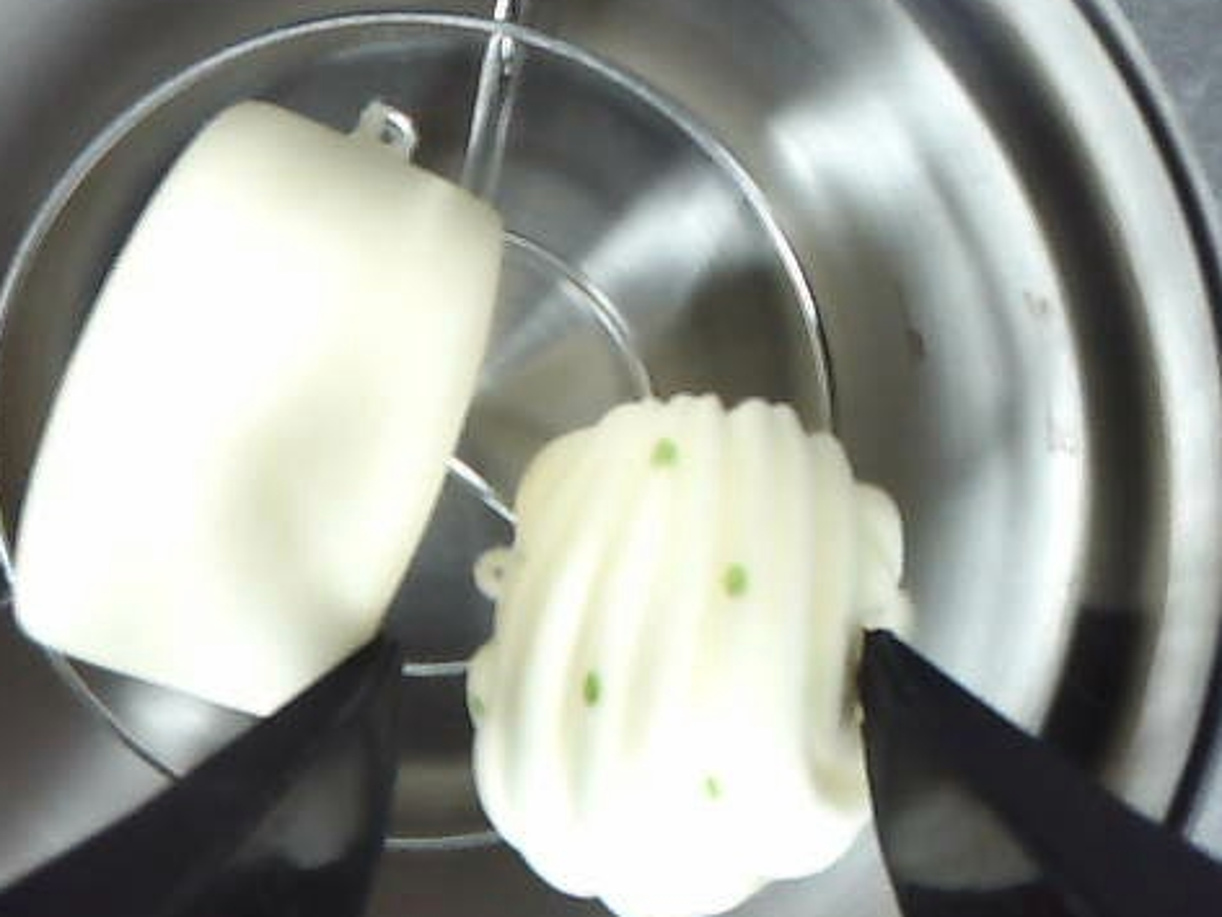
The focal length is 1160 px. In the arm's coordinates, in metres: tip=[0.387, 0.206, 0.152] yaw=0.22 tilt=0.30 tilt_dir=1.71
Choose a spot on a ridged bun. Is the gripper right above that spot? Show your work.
Ridged bun: pixel (633, 669)
Where the gripper would land: (637, 669)
Offset right in the image ≈ -0.001 m
Offset up in the image ≈ 0.000 m
Image right, in the arm's axes = (cos(yaw), sin(yaw)) = (cos(0.22), sin(0.22)) = (0.976, 0.218)
Image up, in the arm's axes = (-sin(yaw), cos(yaw)) = (-0.218, 0.976)
Move = offset right · image right + offset up · image up = -0.001 · (0.976, 0.218) + 0.000 · (-0.218, 0.976) = (-0.001, 0.000) m
New position = tip + move = (0.387, 0.206) + (-0.001, 0.000) = (0.386, 0.206) m
Length of the move = √((-0.001)² + 0.000²) = 0.001 m
Lined up (within 0.02 m)? 0.001 < 0.02, so yes
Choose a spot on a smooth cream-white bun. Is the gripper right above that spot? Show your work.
Smooth cream-white bun: pixel (260, 410)
Where the gripper would land: (637, 669)
Offset right in the image ≈ -0.038 m
Offset up in the image ≈ 0.029 m
Image right, in the arm's axes = (cos(yaw), sin(yaw)) = (cos(0.22), sin(0.22)) = (0.976, 0.218)
Image up, in the arm's axes = (-sin(yaw), cos(yaw)) = (-0.218, 0.976)
Move = offset right · image right + offset up · image up = -0.038 · (0.976, 0.218) + 0.029 · (-0.218, 0.976) = (-0.043, 0.020) m
New position = tip + move = (0.387, 0.206) + (-0.043, 0.020) = (0.344, 0.226) m
Length of the move = √((-0.043)² + 0.020²) = 0.047 m
Lined up (within 0.02 m)? 0.047 ≥ 0.02, so no
